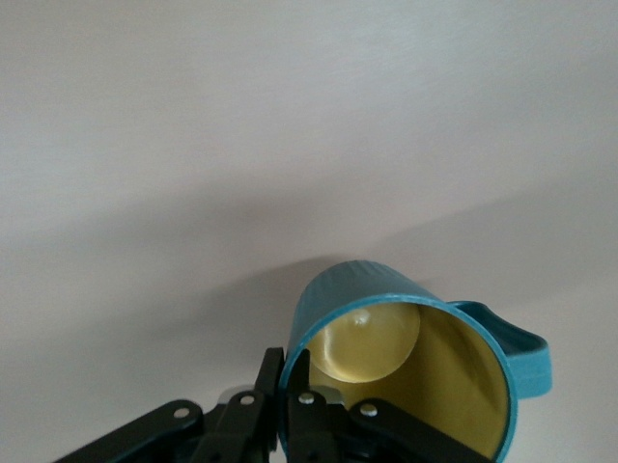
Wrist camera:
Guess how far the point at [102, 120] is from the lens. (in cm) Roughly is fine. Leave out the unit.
24
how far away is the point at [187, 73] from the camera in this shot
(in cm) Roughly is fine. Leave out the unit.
23
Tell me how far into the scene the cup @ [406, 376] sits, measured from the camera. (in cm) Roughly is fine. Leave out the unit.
19
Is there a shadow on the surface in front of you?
Yes, there are soft shadows on the surface.
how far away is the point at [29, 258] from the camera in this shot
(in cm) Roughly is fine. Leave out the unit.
26
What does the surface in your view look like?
It is a plain, smooth, pale grey or off-white surface with soft shadows on it.
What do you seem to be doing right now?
I seem to be gripping a cup by its rim, either to pick it up or to put it down.
